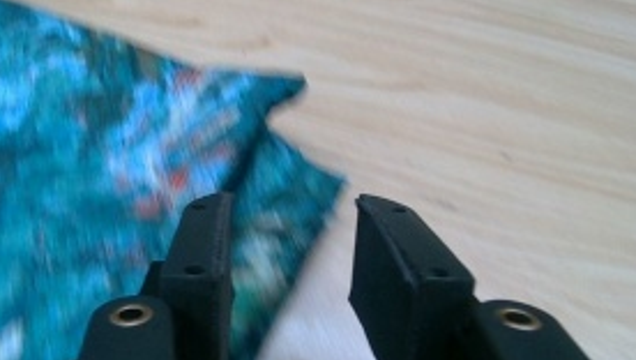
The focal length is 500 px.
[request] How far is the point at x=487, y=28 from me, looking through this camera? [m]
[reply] 0.236 m.
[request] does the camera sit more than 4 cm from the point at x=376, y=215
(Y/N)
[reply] Y.
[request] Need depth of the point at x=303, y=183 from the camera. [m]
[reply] 0.155 m.
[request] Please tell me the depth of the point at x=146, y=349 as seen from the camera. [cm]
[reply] 5.8 cm.
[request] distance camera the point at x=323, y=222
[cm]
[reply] 15.5 cm.
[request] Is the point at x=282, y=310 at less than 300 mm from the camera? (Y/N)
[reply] Y.
